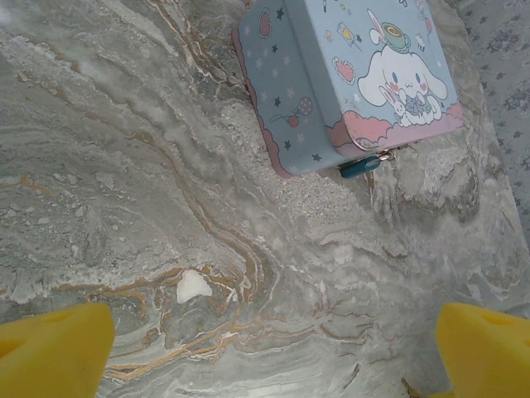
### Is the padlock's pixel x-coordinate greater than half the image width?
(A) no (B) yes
(B) yes

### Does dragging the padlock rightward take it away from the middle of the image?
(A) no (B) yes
(B) yes

